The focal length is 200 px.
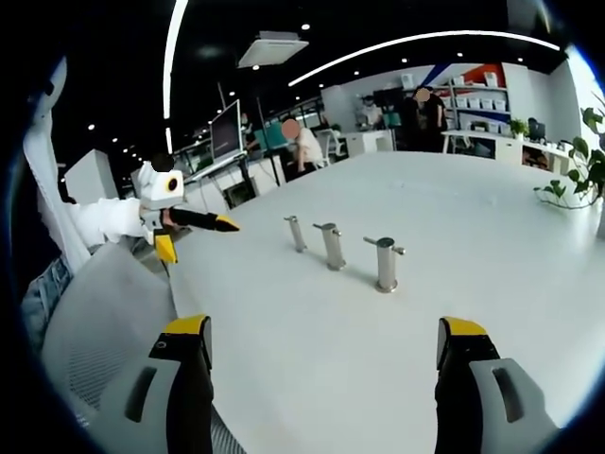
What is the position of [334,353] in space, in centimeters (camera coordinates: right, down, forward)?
(1.9, 11.5, 16.5)

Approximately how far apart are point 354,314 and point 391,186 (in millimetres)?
423

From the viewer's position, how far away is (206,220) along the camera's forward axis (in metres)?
0.320

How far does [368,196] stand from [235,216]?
0.401 meters

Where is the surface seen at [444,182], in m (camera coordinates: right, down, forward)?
(0.373, -0.141, 0.475)

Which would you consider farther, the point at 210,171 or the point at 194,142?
the point at 194,142

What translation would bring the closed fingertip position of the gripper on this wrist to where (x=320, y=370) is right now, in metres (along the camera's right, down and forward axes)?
(0.002, 0.063, 0.025)

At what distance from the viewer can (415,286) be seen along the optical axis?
211 mm

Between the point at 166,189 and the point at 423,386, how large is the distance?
0.407 m

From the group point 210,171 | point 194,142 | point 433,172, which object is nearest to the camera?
point 433,172

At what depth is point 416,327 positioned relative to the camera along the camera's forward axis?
0.163 meters

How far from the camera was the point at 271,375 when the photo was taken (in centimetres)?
15.3

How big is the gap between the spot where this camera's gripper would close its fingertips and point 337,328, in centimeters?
7.8

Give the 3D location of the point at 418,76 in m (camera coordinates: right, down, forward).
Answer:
(2.727, -4.062, 3.531)

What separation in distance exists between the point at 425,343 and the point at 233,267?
0.318m

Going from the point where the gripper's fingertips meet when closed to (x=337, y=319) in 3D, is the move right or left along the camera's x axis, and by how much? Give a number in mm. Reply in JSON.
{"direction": "right", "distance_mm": 22}

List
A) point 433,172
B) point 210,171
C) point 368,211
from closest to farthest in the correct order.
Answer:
point 368,211
point 433,172
point 210,171

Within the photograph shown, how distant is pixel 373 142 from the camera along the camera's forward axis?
3.374 metres

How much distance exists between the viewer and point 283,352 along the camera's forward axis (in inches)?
6.90

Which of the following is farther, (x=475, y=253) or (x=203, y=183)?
(x=203, y=183)

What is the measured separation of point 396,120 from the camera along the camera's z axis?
3.349 m

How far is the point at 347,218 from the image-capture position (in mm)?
404

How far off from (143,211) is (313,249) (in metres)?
0.301

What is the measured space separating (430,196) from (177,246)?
2.318 feet

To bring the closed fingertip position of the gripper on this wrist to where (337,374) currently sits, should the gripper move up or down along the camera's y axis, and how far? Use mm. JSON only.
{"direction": "down", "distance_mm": 63}

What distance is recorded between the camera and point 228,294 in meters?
0.274

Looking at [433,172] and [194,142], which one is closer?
[433,172]
